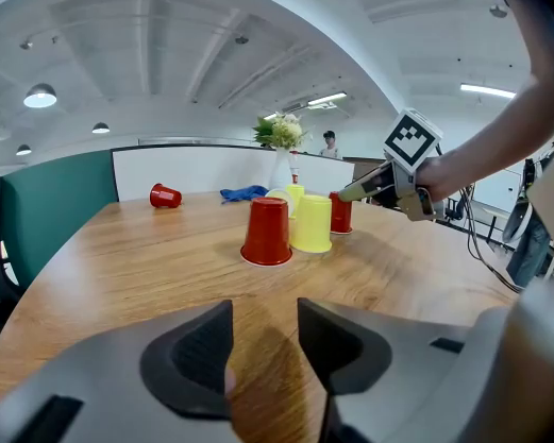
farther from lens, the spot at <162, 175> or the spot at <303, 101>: spot at <303, 101>
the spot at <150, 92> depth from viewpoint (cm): 309.2
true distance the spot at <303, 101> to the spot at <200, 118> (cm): 329.8
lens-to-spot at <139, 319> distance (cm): 9.5
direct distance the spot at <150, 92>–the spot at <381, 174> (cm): 605.9
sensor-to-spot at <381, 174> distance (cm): 22.8
